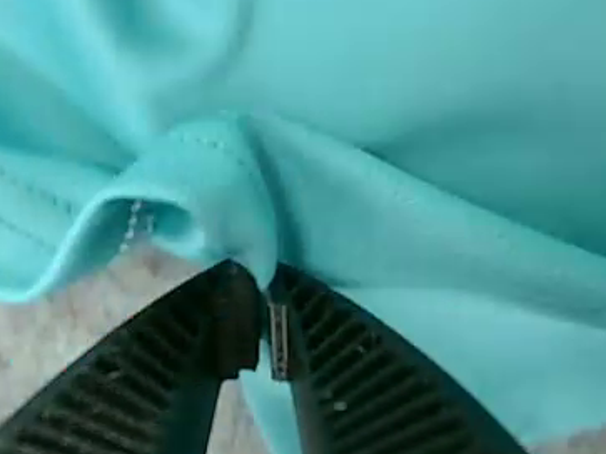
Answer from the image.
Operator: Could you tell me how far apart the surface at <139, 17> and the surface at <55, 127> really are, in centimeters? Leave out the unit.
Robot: 2.3
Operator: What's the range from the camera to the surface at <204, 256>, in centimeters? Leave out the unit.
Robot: 12.4
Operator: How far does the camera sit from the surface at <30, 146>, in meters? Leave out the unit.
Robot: 0.122
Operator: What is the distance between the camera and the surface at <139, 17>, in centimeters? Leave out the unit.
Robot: 11.5
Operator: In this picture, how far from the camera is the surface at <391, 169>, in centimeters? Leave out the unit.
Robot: 12.3
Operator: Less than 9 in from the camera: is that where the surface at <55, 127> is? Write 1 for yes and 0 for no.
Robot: 1
